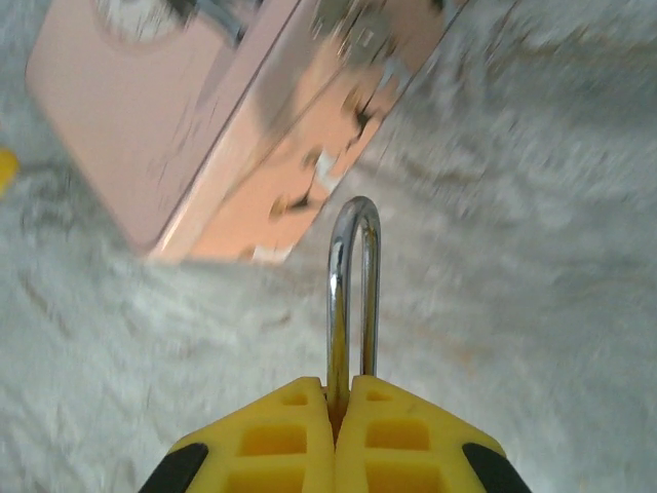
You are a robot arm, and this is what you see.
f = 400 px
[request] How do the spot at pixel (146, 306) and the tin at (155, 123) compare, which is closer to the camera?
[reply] The tin at (155, 123).
